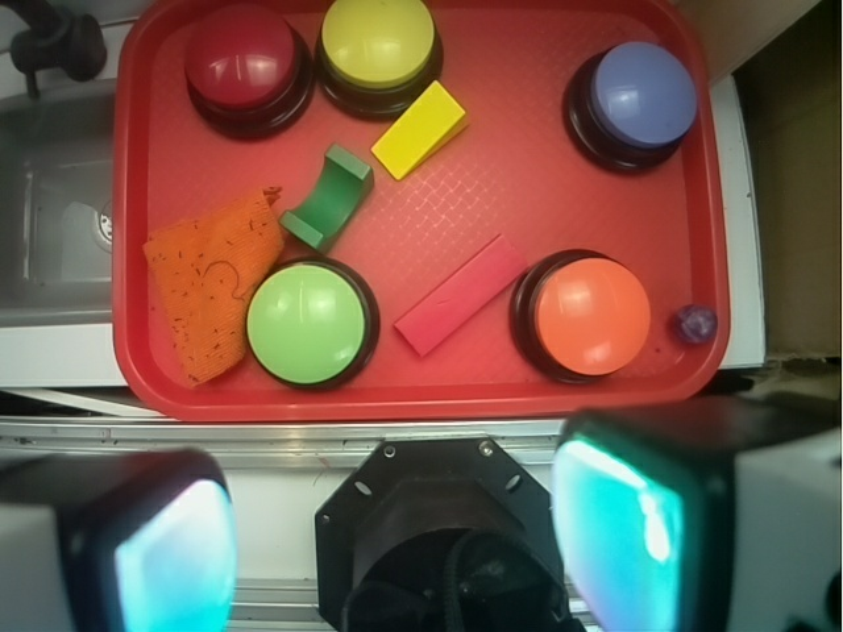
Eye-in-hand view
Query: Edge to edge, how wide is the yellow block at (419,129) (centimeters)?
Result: About 3.2 centimeters.
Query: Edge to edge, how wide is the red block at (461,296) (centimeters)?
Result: About 2.8 centimeters.
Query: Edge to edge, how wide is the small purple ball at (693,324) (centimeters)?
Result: About 2.8 centimeters.
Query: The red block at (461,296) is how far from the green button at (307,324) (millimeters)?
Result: 97 millimeters or so.
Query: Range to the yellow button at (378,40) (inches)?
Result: It's 10.3 inches away.
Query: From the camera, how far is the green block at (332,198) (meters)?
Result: The green block at (332,198) sits about 0.279 meters away.
